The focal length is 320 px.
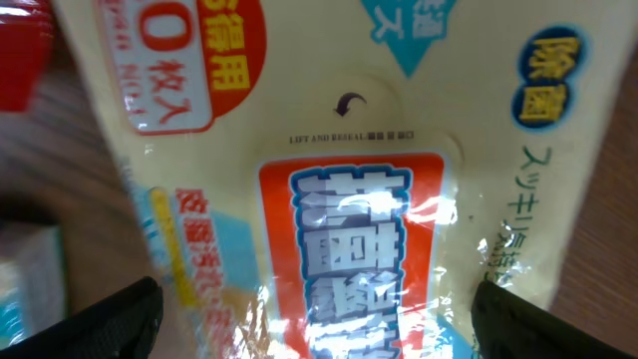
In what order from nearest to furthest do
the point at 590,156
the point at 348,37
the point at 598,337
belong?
the point at 348,37 → the point at 590,156 → the point at 598,337

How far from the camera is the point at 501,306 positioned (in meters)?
0.081

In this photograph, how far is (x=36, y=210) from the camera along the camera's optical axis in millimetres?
112

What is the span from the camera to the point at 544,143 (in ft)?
0.334

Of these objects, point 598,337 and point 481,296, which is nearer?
point 481,296

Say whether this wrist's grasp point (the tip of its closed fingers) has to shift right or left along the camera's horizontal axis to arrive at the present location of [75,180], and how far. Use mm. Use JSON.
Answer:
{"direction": "left", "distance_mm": 80}

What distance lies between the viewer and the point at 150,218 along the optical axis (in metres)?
0.112

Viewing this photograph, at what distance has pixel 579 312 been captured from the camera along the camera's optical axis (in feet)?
0.459

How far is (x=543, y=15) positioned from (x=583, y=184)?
0.061 metres

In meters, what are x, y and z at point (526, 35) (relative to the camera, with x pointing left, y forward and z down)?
(-0.058, 0.088, -0.039)

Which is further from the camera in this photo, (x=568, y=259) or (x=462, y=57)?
(x=568, y=259)

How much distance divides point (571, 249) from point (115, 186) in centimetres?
16.9

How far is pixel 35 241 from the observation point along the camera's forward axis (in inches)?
4.29

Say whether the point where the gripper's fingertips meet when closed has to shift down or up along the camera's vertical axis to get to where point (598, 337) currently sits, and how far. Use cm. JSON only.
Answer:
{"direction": "down", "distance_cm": 3.8}

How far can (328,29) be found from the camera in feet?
0.277

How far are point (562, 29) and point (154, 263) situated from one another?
153 mm

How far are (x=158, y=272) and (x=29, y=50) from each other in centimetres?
8.3

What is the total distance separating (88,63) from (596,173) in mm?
164

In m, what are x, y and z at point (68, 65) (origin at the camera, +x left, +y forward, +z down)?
(0.070, 0.091, -0.032)

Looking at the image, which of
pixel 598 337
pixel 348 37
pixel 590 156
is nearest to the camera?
pixel 348 37

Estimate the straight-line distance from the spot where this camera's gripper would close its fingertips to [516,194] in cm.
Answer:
7.5

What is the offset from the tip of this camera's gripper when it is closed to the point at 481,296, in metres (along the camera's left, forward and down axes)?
(-0.047, -0.005, -0.002)

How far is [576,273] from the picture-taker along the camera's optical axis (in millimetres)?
130

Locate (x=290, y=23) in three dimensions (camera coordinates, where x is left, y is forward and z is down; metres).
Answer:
(0.007, 0.084, -0.040)

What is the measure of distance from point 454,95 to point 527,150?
0.107 ft

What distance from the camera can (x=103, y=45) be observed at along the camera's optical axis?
0.086 metres
